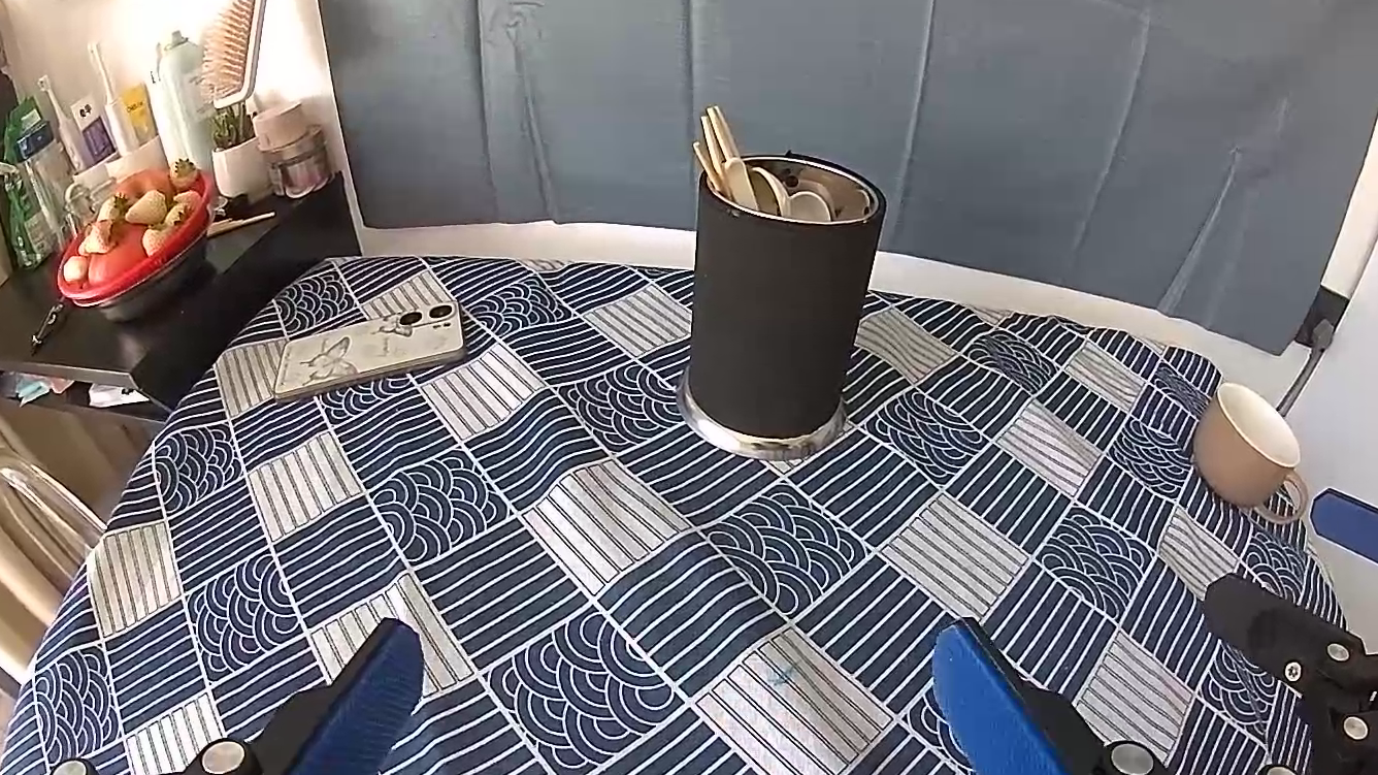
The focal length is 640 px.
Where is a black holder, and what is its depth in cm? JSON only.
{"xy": [781, 312], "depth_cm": 33.9}
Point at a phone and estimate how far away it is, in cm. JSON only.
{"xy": [368, 358], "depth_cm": 45.7}
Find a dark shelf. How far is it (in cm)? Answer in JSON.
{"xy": [172, 332], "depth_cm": 40.6}
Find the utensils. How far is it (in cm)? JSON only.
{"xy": [760, 172], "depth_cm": 35.7}
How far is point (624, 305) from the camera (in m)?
0.525
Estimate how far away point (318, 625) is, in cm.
30.7
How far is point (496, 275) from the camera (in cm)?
55.5
